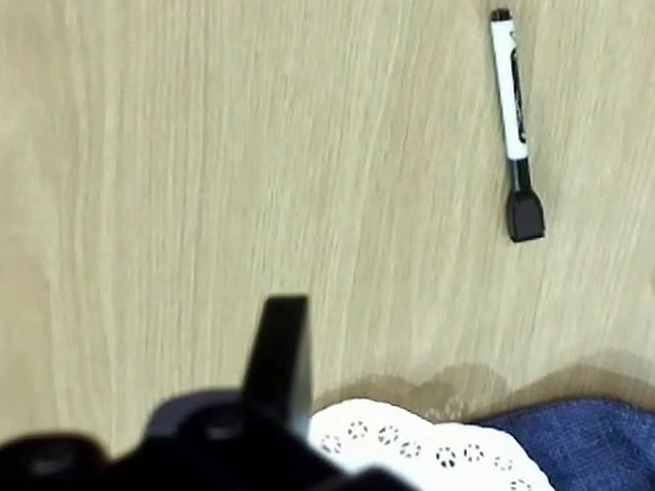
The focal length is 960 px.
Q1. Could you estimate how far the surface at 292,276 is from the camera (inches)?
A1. 20

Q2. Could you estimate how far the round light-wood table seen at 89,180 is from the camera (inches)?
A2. 19

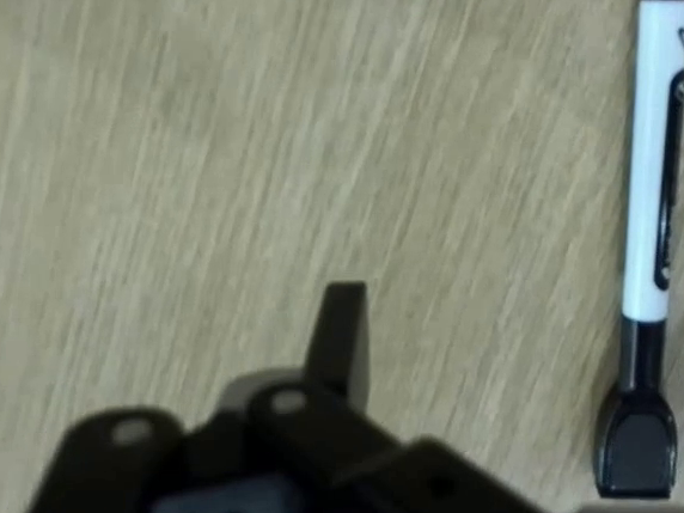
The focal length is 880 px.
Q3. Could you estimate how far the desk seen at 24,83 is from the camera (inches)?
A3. 8

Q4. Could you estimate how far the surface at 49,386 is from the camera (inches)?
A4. 9

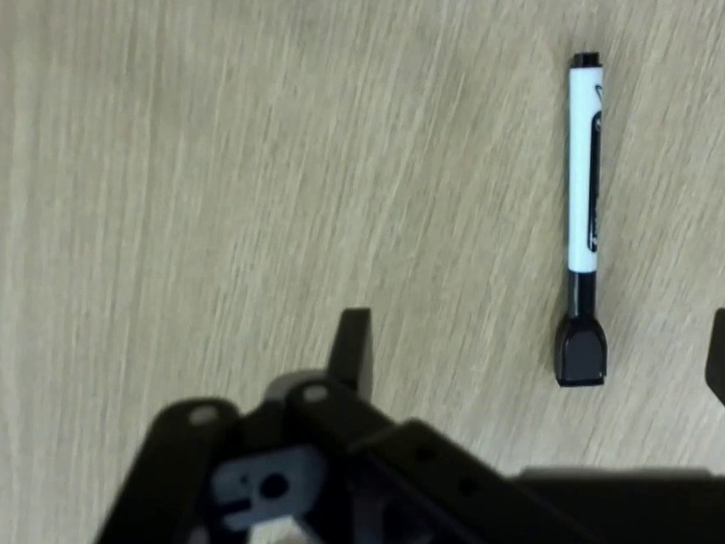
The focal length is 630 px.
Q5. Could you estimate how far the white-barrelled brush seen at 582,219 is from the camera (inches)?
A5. 8

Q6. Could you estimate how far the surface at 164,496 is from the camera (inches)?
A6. 4

